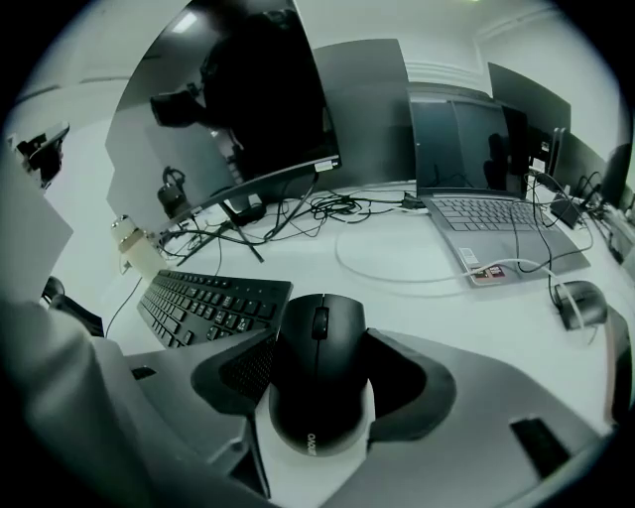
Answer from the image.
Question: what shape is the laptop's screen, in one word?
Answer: rectangular

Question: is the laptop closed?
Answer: no, it's open

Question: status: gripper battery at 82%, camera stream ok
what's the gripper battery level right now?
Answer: the gripper battery is at 82%.

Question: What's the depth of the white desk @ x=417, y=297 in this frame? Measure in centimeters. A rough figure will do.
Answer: 13

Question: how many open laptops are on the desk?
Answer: just one

